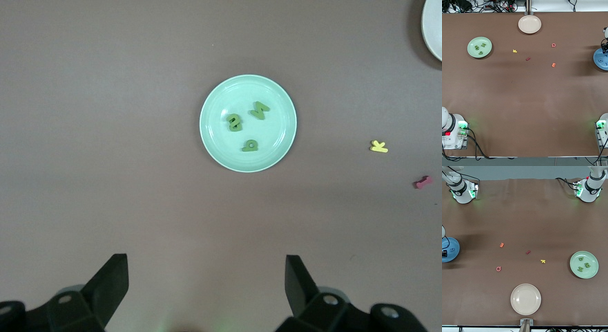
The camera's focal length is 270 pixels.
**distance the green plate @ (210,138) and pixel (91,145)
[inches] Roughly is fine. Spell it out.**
eleven inches

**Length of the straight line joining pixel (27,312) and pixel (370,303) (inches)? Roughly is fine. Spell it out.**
twenty-nine inches

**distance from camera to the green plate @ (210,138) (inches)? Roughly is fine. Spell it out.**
twenty-three inches

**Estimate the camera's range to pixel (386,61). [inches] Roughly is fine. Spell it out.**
twenty-one inches

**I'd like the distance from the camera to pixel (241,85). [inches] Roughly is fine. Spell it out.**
twenty-two inches

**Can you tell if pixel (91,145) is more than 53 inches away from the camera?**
no

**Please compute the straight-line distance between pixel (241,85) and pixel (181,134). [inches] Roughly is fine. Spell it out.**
six inches

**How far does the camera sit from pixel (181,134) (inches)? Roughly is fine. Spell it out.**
twenty-three inches

